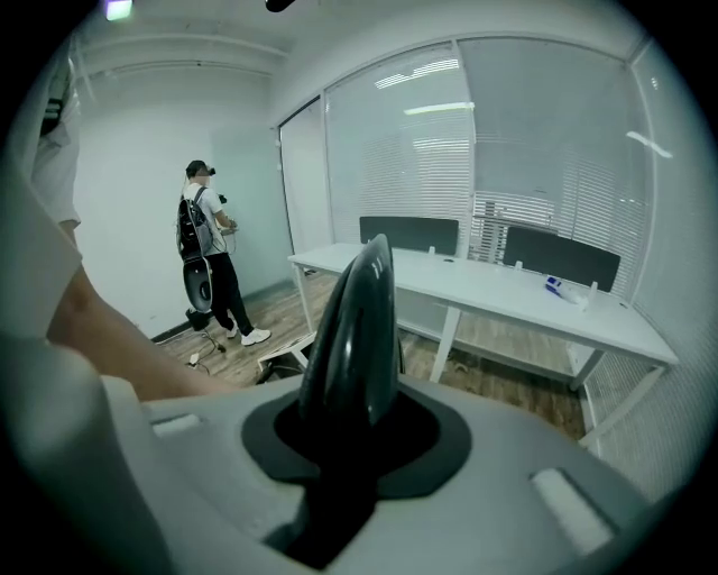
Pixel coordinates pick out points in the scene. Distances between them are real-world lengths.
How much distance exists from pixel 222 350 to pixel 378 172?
6.878ft

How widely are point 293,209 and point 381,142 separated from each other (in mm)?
1420

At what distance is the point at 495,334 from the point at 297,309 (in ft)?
6.626

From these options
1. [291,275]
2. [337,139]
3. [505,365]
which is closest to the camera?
[505,365]

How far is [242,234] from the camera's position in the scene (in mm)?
1874

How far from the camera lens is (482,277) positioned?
729 mm

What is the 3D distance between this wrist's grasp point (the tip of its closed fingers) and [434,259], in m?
1.039

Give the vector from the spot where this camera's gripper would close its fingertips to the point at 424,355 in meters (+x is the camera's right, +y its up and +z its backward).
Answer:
(0.513, -0.477, -1.154)

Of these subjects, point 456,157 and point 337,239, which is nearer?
point 456,157

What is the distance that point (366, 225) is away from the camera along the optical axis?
1368mm

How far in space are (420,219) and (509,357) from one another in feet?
4.181

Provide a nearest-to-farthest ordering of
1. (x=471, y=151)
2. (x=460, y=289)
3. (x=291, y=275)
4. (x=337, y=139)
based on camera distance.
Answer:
(x=460, y=289) < (x=471, y=151) < (x=337, y=139) < (x=291, y=275)

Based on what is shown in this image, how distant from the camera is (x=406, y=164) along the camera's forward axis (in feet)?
3.314

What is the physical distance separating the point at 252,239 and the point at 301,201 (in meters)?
0.846

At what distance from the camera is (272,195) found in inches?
78.78

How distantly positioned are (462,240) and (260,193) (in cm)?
239.7

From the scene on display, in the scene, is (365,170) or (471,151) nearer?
(471,151)

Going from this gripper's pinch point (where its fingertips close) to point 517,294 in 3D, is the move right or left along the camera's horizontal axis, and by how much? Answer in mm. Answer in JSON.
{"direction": "right", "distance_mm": 659}

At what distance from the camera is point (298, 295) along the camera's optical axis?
2.288 meters

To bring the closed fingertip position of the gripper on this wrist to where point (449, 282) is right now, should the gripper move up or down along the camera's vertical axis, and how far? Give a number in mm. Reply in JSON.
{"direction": "up", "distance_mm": 84}

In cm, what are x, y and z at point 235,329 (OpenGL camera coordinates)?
(-136.8, -43.4, -155.5)

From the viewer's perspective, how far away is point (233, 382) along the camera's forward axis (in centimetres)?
101.9

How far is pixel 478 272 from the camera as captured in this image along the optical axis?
79.7cm

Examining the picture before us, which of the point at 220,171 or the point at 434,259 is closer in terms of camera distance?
the point at 434,259

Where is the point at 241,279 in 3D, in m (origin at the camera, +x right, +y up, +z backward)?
(-1.633, 0.142, -2.023)

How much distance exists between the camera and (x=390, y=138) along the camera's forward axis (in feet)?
3.233

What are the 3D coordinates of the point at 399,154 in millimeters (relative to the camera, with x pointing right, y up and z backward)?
(274, 965, -1004)
